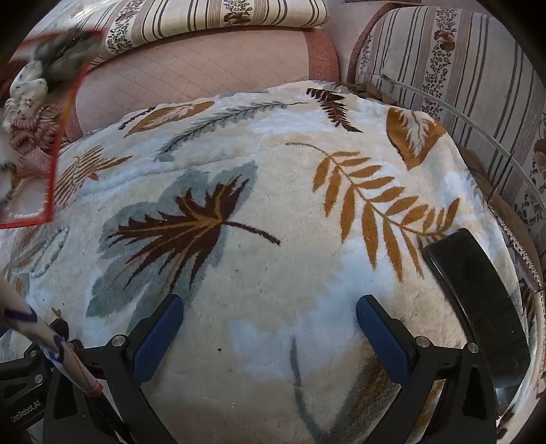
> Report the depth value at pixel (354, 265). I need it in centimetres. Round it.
about 12 centimetres
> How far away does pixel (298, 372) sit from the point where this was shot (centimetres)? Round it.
about 8 centimetres
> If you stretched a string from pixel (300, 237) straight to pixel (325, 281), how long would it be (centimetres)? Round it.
about 3 centimetres
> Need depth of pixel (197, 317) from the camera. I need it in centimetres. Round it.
about 10 centimetres
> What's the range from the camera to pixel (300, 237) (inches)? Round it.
about 5 inches
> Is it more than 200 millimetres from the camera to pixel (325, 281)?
nope
